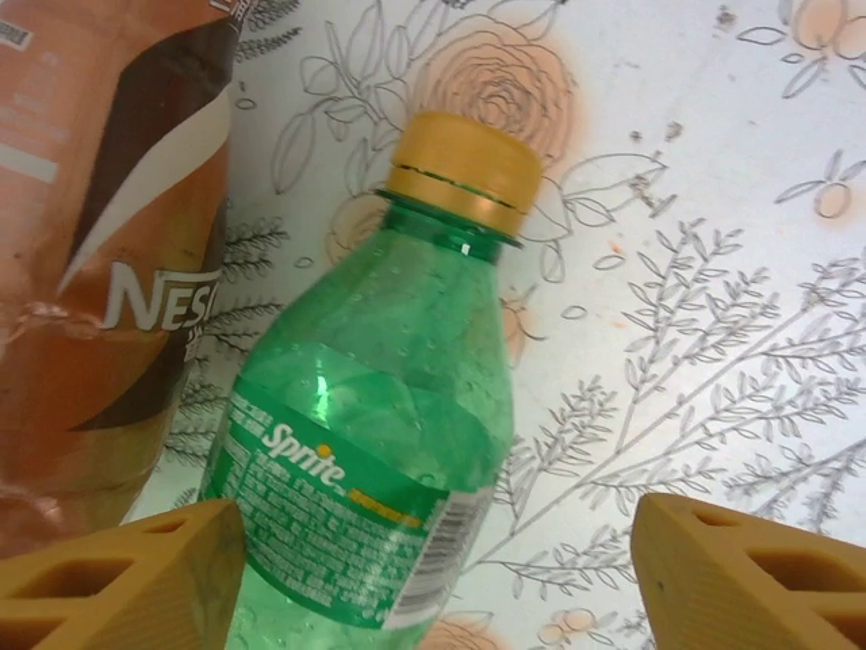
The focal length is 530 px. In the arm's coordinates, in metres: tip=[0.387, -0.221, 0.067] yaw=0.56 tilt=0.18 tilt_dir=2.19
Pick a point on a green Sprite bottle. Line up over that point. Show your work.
Green Sprite bottle: pixel (379, 434)
Going straight down, the gripper lands at: (438, 519)
Error right in the picture ≈ -0.010 m
Error up in the picture ≈ 0.017 m
Picture right, in the arm's axes = (cos(yaw), sin(yaw)) = (cos(0.56), sin(0.56)) = (0.847, 0.531)
Picture up, in the arm's axes = (-sin(yaw), cos(yaw)) = (-0.531, 0.847)
Move = error right × picture right + error up × picture up = -0.010 × (0.847, 0.531) + 0.017 × (-0.531, 0.847) = (-0.017, 0.009) m
New position = tip + move = (0.387, -0.221) + (-0.017, 0.009) = (0.370, -0.212) m
Distance to move = √((-0.017)² + 0.009²) = 0.019 m
Lined up to begin with (within 0.02 m)? 0.019 < 0.02, so yes
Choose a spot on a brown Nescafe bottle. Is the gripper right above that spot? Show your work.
Brown Nescafe bottle: pixel (108, 271)
Going straight down, the gripper lands at: (438, 519)
Error right in the picture ≈ -0.057 m
Error up in the picture ≈ 0.044 m
Picture right, in the arm's axes = (cos(yaw), sin(yaw)) = (cos(0.56), sin(0.56)) = (0.847, 0.531)
Picture up, in the arm's axes = (-sin(yaw), cos(yaw)) = (-0.531, 0.847)
Move = error right × picture right + error up × picture up = -0.057 × (0.847, 0.531) + 0.044 × (-0.531, 0.847) = (-0.072, 0.007) m
New position = tip + move = (0.387, -0.221) + (-0.072, 0.007) = (0.315, -0.214) m
Distance to move = √((-0.072)² + 0.007²) = 0.072 m
Lined up (within 0.02 m)? 0.072 ≥ 0.02, so no
